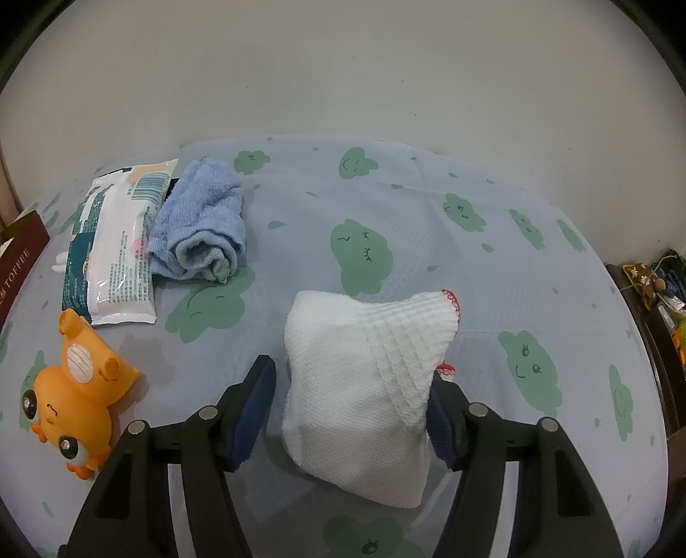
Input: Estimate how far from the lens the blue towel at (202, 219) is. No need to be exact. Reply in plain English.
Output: The range from the camera to the blue towel at (202, 219) is 5 inches.
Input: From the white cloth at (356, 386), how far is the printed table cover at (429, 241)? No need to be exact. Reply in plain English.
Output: From the white cloth at (356, 386) to the printed table cover at (429, 241) it is 6 inches.
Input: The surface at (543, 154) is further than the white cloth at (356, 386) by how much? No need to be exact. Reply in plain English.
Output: Seen from the camera, the surface at (543, 154) lies further off than the white cloth at (356, 386) by about 8 inches.
